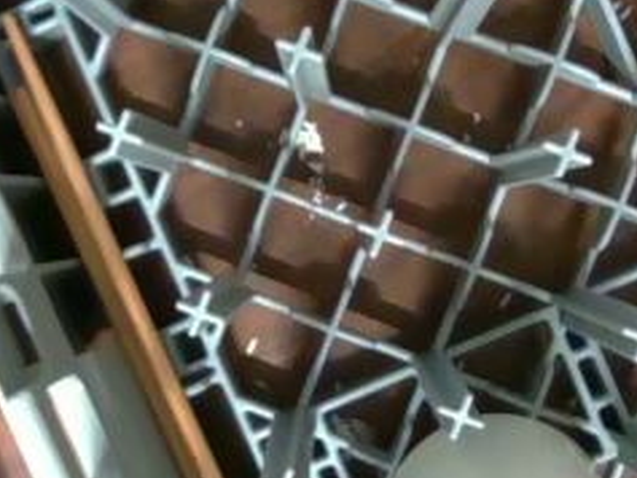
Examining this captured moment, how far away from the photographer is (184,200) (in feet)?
1.063

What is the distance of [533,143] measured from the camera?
31.6 cm

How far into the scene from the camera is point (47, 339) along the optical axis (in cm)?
25.6

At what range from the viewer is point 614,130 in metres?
0.320

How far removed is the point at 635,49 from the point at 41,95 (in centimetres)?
20.9

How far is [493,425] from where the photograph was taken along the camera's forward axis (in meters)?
0.289

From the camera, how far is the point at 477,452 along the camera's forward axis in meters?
0.269

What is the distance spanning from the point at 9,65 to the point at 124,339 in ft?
0.351

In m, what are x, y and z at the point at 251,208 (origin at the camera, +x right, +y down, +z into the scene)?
(-0.025, -0.011, 0.323)

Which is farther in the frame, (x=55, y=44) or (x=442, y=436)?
(x=55, y=44)

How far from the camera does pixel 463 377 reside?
0.316 metres

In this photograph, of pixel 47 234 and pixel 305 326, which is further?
pixel 305 326

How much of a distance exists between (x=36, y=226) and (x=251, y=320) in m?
0.085

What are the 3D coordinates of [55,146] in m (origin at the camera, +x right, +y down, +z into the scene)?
(-0.093, -0.033, 0.306)

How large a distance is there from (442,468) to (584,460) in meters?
0.049

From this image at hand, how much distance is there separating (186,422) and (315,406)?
47 mm

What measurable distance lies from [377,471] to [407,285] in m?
0.068

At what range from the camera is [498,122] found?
322 millimetres

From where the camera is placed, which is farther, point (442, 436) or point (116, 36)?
point (116, 36)

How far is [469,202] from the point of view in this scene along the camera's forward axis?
12.69 inches

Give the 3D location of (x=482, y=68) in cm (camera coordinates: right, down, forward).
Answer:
(5.9, -6.2, 32.2)
